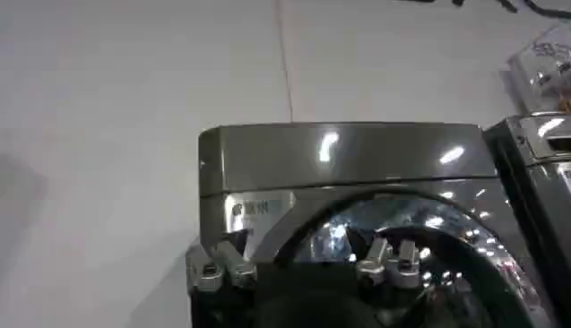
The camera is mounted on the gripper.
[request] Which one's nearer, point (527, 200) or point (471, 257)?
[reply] point (471, 257)
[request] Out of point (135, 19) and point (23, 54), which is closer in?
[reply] point (23, 54)
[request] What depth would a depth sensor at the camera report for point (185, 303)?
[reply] approx. 3.6 ft
